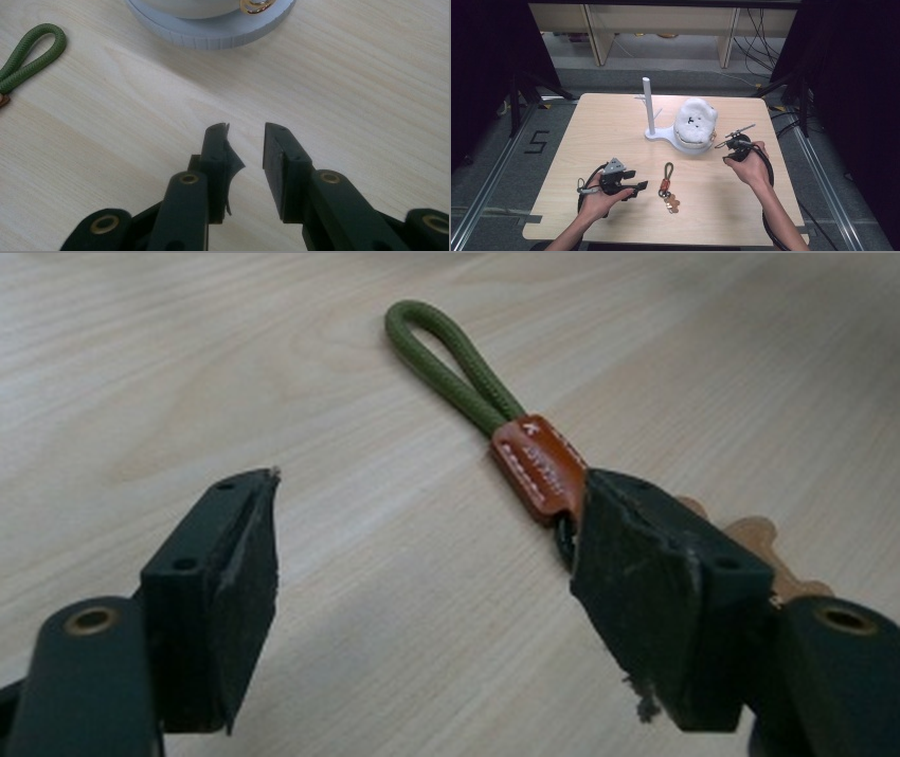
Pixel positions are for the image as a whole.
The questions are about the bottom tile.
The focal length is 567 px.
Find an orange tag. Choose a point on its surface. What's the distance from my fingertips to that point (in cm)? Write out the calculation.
Where the fingertips would meet: pixel (431, 505), depth ≈ 11.4 cm
Orange tag: pixel (539, 464), depth ≈ 16.8 cm
Ahead = object depth − fingertip depth = 16.8 − 11.4 = 5.4 cm
Right of the fingertips ≈ 3.7 cm
Down from the fingertips ≈ -0.9 cm
Total distance = √(ahead² + right² + down²) = √(5.4² + 3.7² + (-0.9)²) = 6.6 cm
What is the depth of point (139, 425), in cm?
16.3
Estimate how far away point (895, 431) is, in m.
0.233
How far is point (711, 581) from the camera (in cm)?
6.6
